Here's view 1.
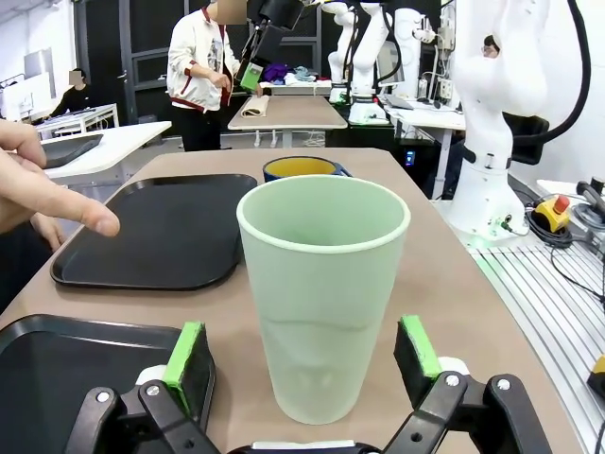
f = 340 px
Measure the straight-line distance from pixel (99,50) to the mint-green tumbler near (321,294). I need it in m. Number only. 5.64
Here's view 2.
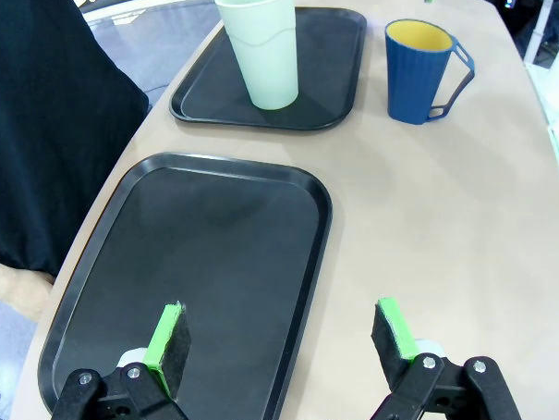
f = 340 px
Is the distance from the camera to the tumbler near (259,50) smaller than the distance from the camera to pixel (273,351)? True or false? false
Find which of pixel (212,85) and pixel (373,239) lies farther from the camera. pixel (212,85)
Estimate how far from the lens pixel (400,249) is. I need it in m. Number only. 0.31
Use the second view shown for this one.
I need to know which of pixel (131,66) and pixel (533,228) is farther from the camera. pixel (131,66)
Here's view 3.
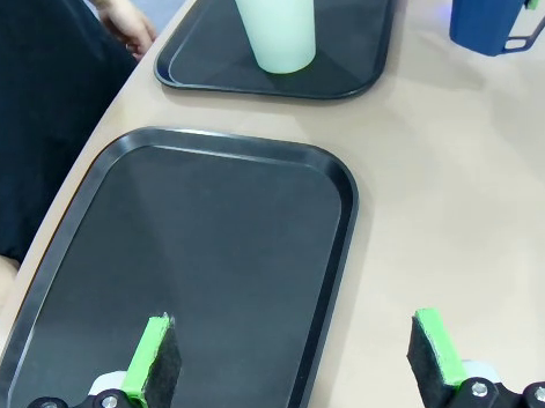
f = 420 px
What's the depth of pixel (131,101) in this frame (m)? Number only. 0.46
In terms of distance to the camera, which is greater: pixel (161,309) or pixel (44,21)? pixel (44,21)
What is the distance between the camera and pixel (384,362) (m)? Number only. 0.27
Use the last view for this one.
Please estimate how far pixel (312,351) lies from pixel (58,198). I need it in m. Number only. 0.31
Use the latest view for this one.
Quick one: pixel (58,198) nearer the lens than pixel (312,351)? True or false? false
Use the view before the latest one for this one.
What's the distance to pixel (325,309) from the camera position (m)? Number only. 0.29
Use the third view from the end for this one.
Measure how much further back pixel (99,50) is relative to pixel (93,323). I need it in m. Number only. 3.71
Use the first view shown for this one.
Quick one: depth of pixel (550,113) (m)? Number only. 2.52
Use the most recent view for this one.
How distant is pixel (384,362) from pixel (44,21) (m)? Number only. 0.49
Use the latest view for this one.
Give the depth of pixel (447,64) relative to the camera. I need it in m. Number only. 0.41
